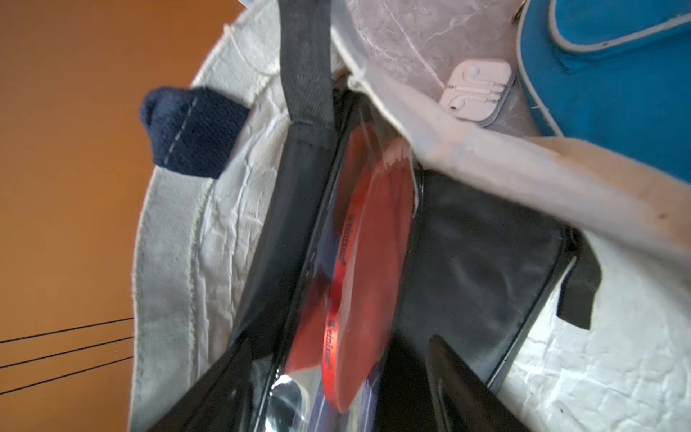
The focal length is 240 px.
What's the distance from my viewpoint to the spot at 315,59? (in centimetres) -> about 8.5 cm
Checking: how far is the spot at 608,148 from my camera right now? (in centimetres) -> about 18.2 cm
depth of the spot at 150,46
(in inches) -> about 16.0 in
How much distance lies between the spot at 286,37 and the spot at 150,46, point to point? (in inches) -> about 19.1 in
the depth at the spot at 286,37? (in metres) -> about 0.083 m
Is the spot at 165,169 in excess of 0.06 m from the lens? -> yes
